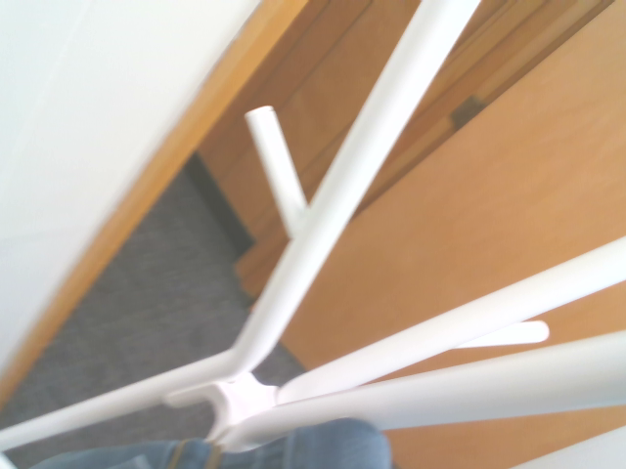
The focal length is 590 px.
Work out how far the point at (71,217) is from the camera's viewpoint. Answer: 78.7 centimeters
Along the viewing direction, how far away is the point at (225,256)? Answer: 208.4 centimeters
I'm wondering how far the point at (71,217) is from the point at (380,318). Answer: 125.9 centimeters
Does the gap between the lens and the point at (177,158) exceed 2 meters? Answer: no
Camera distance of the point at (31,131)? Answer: 59.6 centimeters
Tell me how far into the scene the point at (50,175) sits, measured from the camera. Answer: 67.7 centimeters
